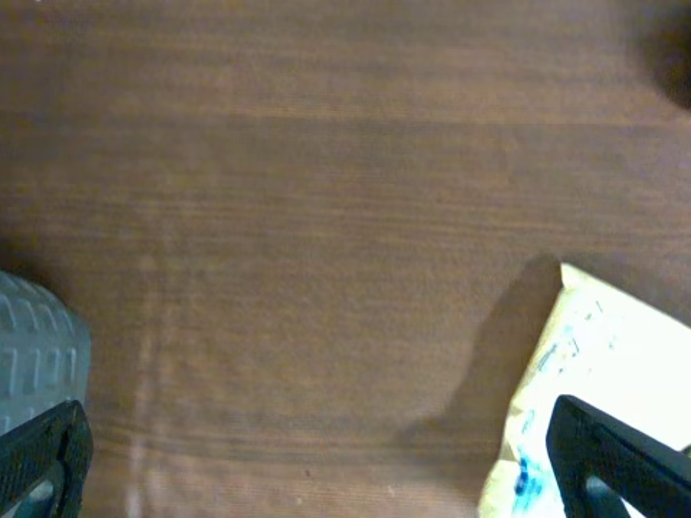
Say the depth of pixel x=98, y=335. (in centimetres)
approx. 35.2 centimetres
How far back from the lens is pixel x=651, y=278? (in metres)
approx. 0.368 metres
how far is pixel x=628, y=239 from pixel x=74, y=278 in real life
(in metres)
approx. 0.437 metres
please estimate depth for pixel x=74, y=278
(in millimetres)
approx. 359 millimetres
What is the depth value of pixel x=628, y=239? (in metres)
approx. 0.374 metres
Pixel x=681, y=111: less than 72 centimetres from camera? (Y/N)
Y
